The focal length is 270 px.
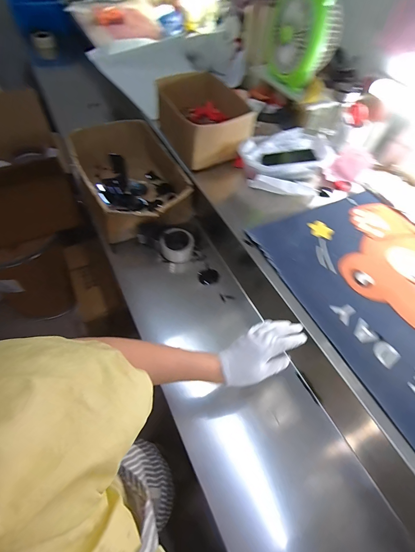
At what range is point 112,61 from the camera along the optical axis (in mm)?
1189

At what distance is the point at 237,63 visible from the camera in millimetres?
1194

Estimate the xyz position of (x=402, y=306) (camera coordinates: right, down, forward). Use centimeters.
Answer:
(42.2, 6.7, 59.0)

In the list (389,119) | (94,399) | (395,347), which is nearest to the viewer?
(94,399)

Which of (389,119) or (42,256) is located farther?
(42,256)

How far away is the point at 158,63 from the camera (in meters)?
1.23

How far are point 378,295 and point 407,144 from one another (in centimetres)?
61.1

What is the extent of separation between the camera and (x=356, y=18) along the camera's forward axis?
74.6 centimetres

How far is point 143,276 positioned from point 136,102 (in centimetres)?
94.1

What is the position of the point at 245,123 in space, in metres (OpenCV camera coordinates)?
(0.111, -0.445, 0.793)

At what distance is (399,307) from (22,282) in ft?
4.51

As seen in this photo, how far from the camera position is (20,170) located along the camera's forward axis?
0.89m

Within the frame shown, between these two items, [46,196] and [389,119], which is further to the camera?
[46,196]

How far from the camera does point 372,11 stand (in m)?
0.72

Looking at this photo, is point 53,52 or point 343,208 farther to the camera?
point 53,52

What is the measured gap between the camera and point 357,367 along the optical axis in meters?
0.52

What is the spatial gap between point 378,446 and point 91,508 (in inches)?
32.22

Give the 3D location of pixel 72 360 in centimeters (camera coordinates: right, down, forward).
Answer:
(-9.8, 6.2, 19.8)

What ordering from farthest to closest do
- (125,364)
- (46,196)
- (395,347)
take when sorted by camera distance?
(46,196), (395,347), (125,364)

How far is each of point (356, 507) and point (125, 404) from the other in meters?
0.86

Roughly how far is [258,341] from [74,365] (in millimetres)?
325

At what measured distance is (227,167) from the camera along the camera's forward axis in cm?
89.1

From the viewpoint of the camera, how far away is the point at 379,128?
2.904ft
